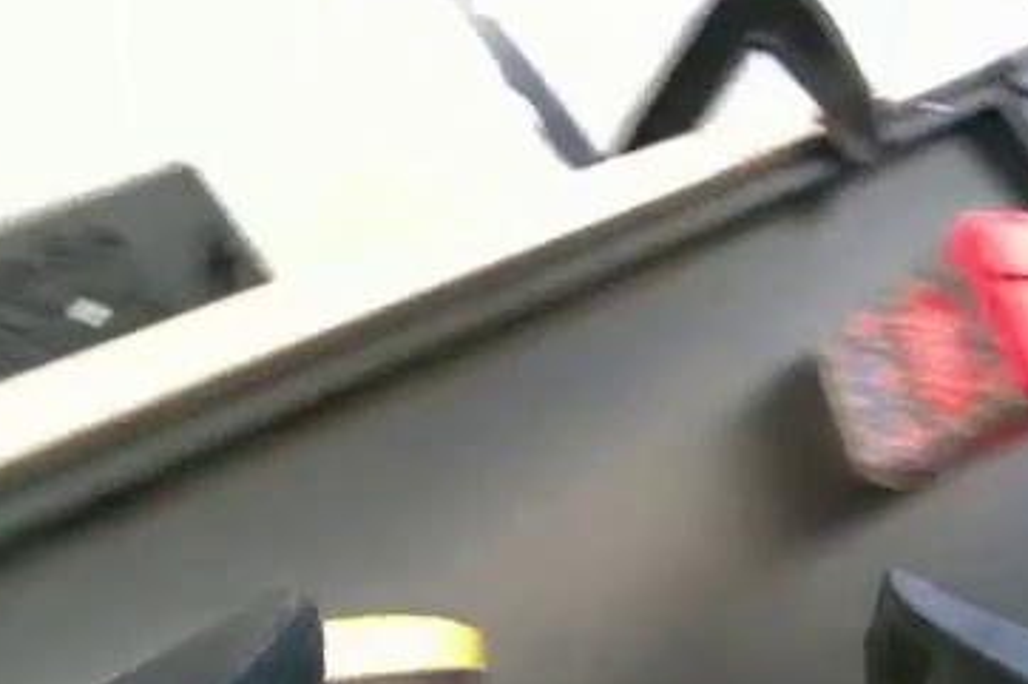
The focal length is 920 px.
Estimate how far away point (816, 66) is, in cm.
36.6
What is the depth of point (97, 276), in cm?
54.6
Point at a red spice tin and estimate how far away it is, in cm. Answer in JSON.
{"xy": [995, 344], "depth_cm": 28.2}
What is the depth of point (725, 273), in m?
0.340
